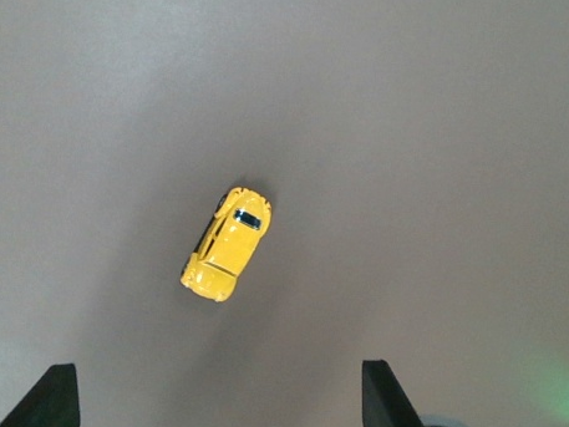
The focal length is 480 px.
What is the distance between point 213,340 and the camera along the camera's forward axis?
18.88 inches

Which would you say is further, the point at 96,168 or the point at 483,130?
the point at 483,130

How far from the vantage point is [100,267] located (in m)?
0.44

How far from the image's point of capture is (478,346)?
0.54 m

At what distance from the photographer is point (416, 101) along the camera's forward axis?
0.46 m

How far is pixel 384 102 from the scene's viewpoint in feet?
1.48

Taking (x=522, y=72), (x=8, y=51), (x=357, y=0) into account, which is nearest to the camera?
(x=8, y=51)

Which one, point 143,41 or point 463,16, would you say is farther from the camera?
point 463,16

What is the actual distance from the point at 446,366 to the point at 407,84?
0.31m

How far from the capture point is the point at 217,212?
17.03 inches

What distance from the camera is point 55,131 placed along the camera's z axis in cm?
39.9

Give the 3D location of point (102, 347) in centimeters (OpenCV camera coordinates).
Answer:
(-17.5, 12.9, 45.8)

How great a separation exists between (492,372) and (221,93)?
1.397ft

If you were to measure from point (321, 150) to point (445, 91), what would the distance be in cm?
13.0

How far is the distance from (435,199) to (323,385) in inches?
8.85

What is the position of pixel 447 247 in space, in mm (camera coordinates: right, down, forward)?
(166, 34, 503)

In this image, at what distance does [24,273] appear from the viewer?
16.70 inches

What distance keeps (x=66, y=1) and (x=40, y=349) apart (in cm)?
31.4

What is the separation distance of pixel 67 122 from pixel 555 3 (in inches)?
18.16

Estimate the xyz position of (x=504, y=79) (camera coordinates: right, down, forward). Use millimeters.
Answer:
(211, -129, 468)

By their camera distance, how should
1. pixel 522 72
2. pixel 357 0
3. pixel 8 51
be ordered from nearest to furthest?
pixel 8 51 → pixel 357 0 → pixel 522 72

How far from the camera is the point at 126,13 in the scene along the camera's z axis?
0.39 metres
